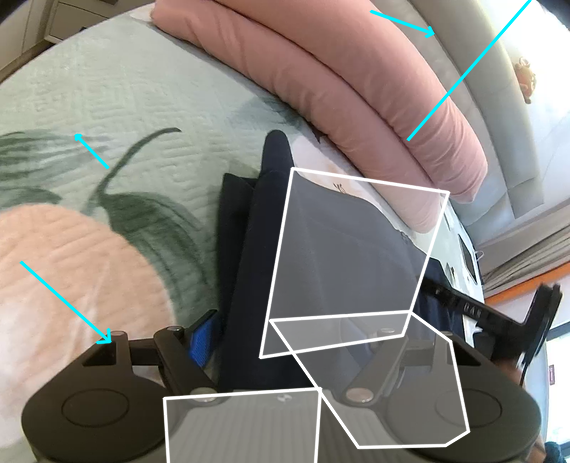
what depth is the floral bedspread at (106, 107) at ~14.4 cm.
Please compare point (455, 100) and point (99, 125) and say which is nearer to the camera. Point (99, 125).
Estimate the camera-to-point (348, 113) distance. ~32.3 cm.
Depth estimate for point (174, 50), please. ~22.1 cm.
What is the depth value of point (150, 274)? ~13.2 cm.
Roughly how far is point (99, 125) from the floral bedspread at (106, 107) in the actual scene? ~2.1 cm.
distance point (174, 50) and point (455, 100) ~97.7 cm.
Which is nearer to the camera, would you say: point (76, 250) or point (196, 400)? Point (196, 400).
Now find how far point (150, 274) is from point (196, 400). ~9.6 cm.
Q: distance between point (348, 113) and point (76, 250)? ~34.3 cm.
